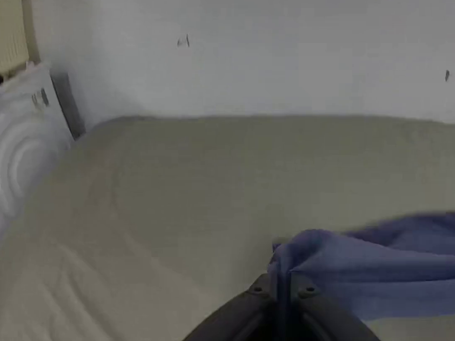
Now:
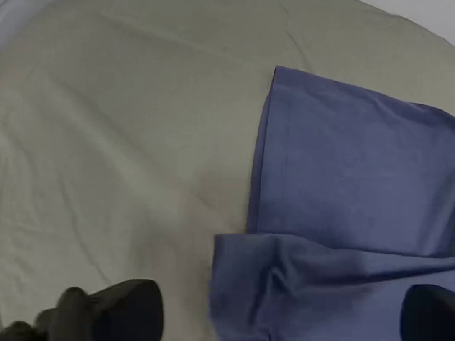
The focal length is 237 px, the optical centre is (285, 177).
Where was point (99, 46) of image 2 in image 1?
[113, 266]
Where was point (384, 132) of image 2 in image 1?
out of view
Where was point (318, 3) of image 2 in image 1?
[316, 147]
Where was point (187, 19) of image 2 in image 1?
[186, 227]
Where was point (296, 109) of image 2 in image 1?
out of view
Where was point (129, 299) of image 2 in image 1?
on the gripper
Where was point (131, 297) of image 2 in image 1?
on the gripper
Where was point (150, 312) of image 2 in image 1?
on the gripper
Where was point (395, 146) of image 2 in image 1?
out of view
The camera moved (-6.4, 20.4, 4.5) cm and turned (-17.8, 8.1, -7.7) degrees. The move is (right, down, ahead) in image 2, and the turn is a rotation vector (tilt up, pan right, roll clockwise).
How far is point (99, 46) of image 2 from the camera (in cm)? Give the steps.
Same point in image 1: (113, 266)
Lens distortion: too large to triangulate
Depth ≈ 24.2 cm
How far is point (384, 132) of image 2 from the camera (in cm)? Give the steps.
Same point in image 1: out of view, so can't triangulate
Depth ≈ 24.6 cm
